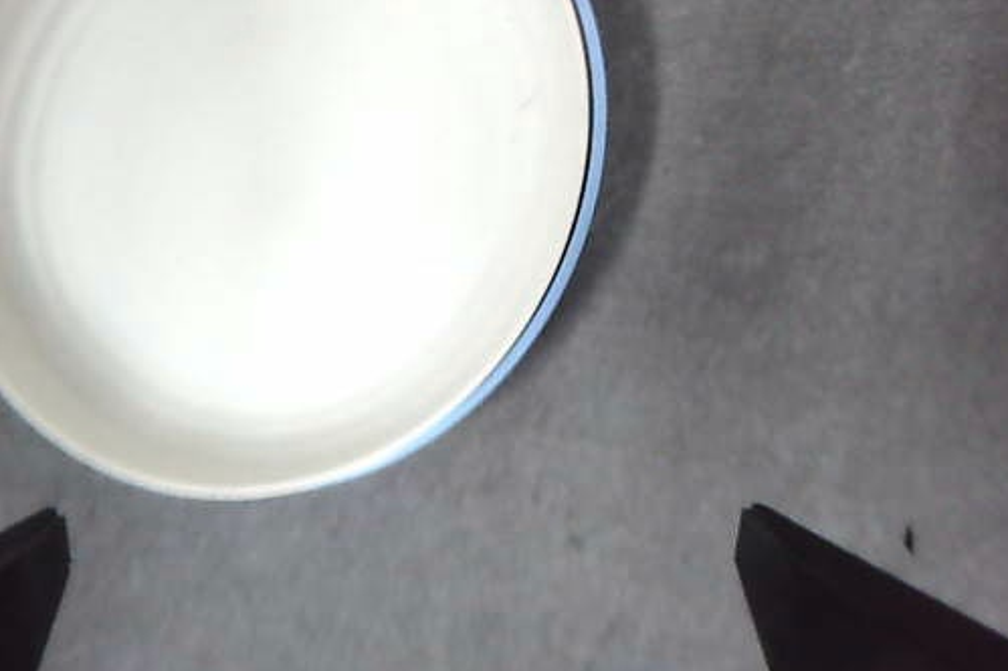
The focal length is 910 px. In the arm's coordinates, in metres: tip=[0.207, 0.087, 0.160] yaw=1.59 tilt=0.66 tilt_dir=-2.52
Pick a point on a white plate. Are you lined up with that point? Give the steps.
White plate: pixel (261, 184)
Going straight down, the gripper lands at: (610, 503)
Gap right in the picture: about -0.107 m
Gap up in the picture: about 0.099 m
Picture right, in the arm's axes = (cos(yaw), sin(yaw)) = (cos(1.59), sin(1.59)) = (-0.019, 1.000)
Picture up, in the arm's axes = (-sin(yaw), cos(yaw)) = (-1.000, -0.019)
Move = gap right * picture right + gap up * picture up = -0.107 * (-0.019, 1.000) + 0.099 * (-1.000, -0.019) = (-0.097, -0.109) m
Goal = tip + move = (0.207, 0.087) + (-0.097, -0.109) = (0.110, -0.022) m
Length of the move = sqrt((-0.097)^2 + (-0.109)^2) = 0.146 m
Lined up (within 0.02 m)? 0.146 >= 0.02, so no
